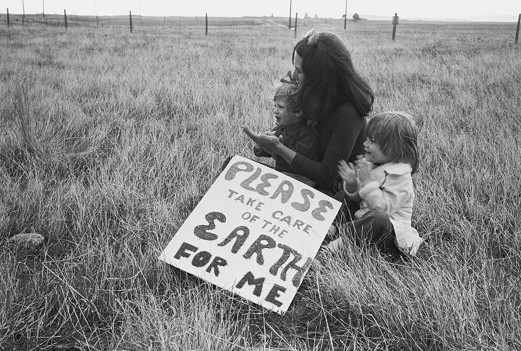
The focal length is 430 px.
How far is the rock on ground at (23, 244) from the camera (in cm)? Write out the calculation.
Endpoints: (6, 241), (43, 241)
Actual span ≈ 18.7 cm
Span in pixels = 43 - 6 = 37 px
Depth = focal length · actual span / span in pixels = 430 · 18.7 / 37 = 217.3 cm
